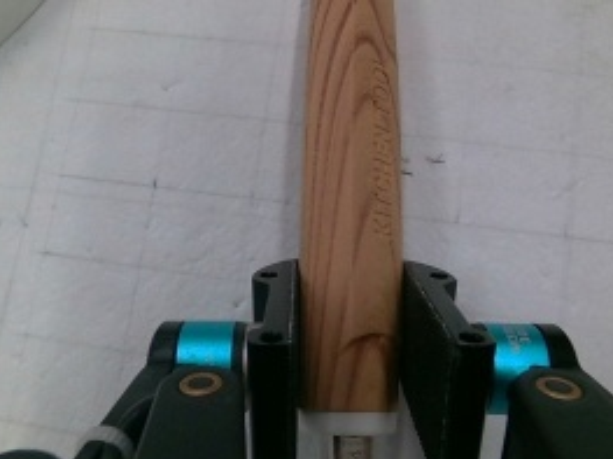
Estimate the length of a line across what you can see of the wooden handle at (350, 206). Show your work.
Actual size ≈ 1.7 cm
Opposite edges: (304, 206), (399, 206)
Size in pixels = 399 - 304 = 95 px
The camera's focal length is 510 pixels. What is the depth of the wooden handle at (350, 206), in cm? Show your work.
Distance from the camera = focal length * actual size / size in pixels = 510 * 1.7 / 95 = 9.1 cm
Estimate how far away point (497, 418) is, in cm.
9.7
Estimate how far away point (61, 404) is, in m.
0.12
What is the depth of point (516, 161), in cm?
11.5
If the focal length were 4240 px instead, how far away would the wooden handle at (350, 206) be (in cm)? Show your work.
Distance from the camera = focal length * actual size / size in pixels = 4240 * 1.7 / 95 = 75.9 cm
